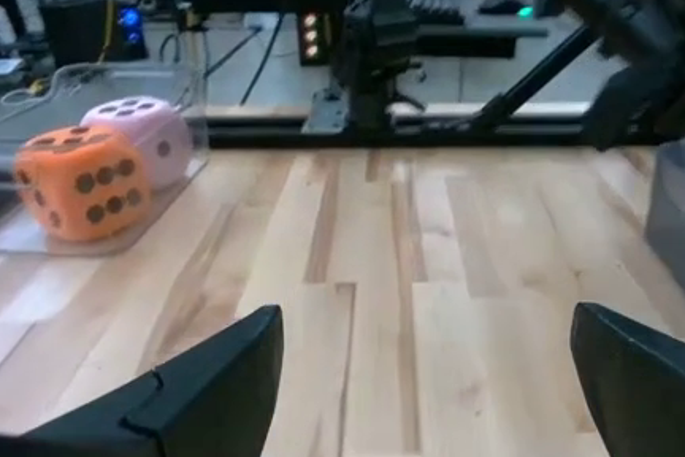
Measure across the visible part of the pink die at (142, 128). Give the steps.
True size: about 10.1 cm
Edges: (111, 101), (186, 168)
Size in pixels = sqrt((186 - 111)^2 + (168 - 101)^2) = 101 px
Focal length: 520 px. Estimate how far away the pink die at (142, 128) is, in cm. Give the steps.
Depth = focal length * true size / size in pixels = 520 * 10.1 / 101 = 52.0 cm
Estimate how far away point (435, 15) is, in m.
1.00
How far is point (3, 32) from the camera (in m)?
3.84
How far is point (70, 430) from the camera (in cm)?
5.8
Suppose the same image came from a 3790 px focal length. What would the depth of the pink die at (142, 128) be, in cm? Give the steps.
Depth = focal length * true size / size in pixels = 3790 * 10.1 / 101 = 379.0 cm
